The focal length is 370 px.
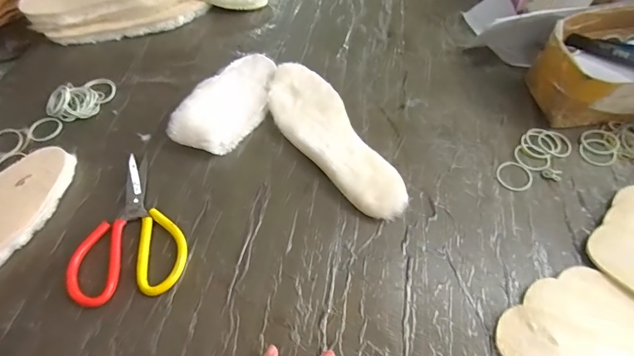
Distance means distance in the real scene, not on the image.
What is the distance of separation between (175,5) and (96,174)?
0.33 metres

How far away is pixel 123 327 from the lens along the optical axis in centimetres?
37.2

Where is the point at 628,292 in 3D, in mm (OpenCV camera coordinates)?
(304, 112, 358)

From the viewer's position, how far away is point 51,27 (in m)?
0.59

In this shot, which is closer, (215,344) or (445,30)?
(215,344)

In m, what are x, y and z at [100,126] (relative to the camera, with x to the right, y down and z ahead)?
(-0.305, -0.073, 0.517)

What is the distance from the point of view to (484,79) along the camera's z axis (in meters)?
0.55

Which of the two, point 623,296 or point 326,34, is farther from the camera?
point 326,34

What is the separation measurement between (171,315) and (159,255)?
7.0 cm

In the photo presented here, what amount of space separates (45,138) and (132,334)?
317mm

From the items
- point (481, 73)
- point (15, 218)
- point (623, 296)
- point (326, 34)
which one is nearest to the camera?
point (623, 296)

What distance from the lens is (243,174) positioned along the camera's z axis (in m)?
0.47

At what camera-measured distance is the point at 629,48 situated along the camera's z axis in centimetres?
44.3

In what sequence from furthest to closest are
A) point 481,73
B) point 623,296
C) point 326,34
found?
1. point 326,34
2. point 481,73
3. point 623,296

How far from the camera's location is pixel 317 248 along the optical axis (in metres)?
0.41

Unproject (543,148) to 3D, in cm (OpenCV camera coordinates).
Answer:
(29.1, -3.8, 47.2)

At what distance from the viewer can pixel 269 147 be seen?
49.1 cm

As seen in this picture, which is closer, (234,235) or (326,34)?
(234,235)

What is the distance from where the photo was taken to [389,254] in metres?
0.41

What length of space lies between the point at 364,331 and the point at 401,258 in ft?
0.29

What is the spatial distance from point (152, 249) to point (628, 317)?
487mm

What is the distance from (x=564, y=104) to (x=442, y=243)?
240 millimetres

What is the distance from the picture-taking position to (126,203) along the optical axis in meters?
0.44
